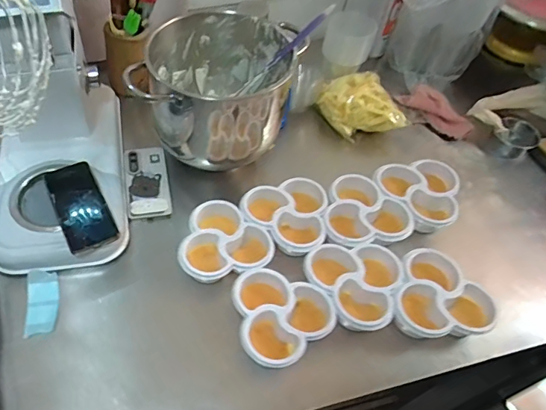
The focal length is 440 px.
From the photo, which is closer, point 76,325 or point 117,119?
point 76,325

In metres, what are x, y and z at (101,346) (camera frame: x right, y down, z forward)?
(-0.244, 0.201, 0.584)

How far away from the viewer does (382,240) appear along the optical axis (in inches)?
28.48

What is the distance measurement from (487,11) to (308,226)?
0.524 metres

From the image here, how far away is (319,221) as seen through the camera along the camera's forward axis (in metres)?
0.725

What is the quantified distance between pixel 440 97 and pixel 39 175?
758 mm

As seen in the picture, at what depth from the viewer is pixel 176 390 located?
1.905 ft

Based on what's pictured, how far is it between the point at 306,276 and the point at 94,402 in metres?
0.346

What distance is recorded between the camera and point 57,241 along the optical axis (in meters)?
0.628

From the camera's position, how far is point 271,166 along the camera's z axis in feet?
3.487

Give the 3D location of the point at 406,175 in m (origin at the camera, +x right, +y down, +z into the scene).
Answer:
(0.217, -0.046, 0.803)

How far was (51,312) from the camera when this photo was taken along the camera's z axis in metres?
0.599

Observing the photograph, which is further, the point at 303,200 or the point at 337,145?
the point at 337,145

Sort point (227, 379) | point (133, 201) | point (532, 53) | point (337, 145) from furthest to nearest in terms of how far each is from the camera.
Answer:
point (532, 53) > point (337, 145) > point (133, 201) > point (227, 379)

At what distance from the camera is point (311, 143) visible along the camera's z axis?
3.212 ft

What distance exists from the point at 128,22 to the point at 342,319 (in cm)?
63.7

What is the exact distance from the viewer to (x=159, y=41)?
684 mm

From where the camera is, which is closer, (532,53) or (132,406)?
(132,406)

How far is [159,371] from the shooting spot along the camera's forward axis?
592 mm

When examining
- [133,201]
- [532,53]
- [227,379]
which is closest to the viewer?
[227,379]

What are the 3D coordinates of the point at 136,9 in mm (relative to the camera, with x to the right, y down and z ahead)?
(-262, -368, 825)

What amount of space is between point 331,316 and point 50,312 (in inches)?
16.01

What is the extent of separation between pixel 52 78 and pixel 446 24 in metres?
0.705
